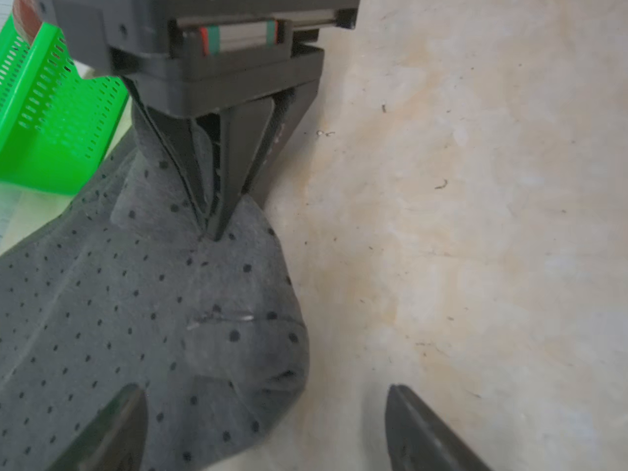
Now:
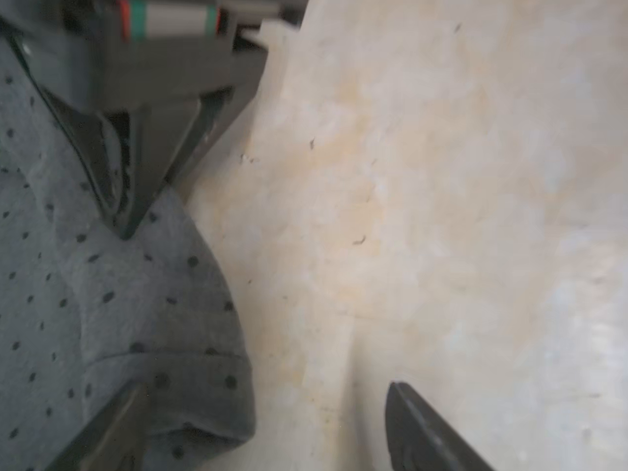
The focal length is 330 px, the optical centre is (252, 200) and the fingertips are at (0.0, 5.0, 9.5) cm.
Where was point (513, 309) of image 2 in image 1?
[627, 223]
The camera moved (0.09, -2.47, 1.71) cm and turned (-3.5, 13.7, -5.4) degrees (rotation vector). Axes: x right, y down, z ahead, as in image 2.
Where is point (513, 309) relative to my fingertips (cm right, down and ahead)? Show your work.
Match in image 1: (627, 223)
Lens distortion: small
Corrected for the turn = (627, 223) rotated by (3.5, -13.7, 5.4) degrees = (480, 225)
Disparity in y = 225 − 309 = -84 px
Pixels from centre = 225 − 200 = 25 px
Depth = (focal length × move down − pixels from centre × move ahead) ÷ disparity = (330 × (-2.47) − 25 × 1.71) ÷ (-84) = (-815.1 − 42.75) ÷ (-84) = -857.85 ÷ (-84) = 10.2 cm
Right of the camera ≈ 8.1 cm
Down from the camera ≈ 3.1 cm
From the fingertips = (right, down, depth) − fingertips = (8.1, 3.1, 10.2) − (0.0, 5.0, 9.5) = (8.1, -1.9, 0.7) cm
Between the fingers? no
